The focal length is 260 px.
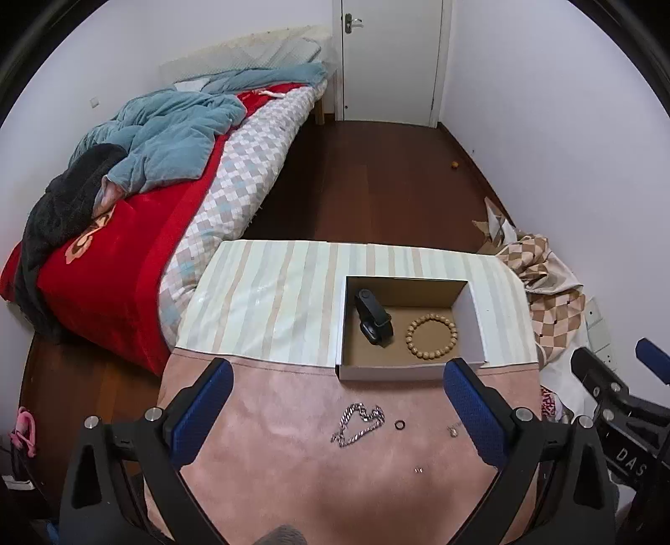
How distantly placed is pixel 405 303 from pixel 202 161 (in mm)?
593

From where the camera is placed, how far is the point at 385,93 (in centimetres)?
169.3

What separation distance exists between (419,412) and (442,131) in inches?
90.32

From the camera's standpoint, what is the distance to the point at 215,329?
0.36 m

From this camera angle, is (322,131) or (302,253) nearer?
(302,253)

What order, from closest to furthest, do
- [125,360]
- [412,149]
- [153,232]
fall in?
1. [153,232]
2. [125,360]
3. [412,149]

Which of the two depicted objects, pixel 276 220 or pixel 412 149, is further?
pixel 412 149

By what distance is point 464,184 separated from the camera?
1.35 metres

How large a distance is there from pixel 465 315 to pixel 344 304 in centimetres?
17.1

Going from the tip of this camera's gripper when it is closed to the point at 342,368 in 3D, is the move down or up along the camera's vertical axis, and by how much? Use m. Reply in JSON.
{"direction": "down", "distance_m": 0.057}

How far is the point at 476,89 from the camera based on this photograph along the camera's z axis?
43.83 inches

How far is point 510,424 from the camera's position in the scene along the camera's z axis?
5.8cm

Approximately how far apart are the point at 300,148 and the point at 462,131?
47.06 inches

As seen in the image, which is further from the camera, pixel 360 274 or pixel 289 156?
pixel 289 156

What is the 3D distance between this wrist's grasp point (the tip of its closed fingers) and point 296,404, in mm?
211

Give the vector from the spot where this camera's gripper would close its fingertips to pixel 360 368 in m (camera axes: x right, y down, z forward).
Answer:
(0.025, 0.053, 0.132)

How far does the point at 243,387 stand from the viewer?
309mm

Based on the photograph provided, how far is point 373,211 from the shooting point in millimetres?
1180

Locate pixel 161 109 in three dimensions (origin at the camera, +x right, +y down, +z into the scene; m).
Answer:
(-0.682, -0.680, 0.642)

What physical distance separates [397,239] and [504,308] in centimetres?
74.5

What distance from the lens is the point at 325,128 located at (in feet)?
5.97

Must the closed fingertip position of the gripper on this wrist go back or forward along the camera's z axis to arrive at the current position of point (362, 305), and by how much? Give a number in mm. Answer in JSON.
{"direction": "forward", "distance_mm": 203}

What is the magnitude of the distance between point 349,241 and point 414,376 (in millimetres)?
829

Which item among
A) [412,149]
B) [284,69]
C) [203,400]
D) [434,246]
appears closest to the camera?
[203,400]

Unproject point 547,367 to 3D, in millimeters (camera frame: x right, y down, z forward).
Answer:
(642, 251, 562)

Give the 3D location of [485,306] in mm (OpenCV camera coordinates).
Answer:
(243, 35, 374)

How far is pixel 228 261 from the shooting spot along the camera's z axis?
434 millimetres
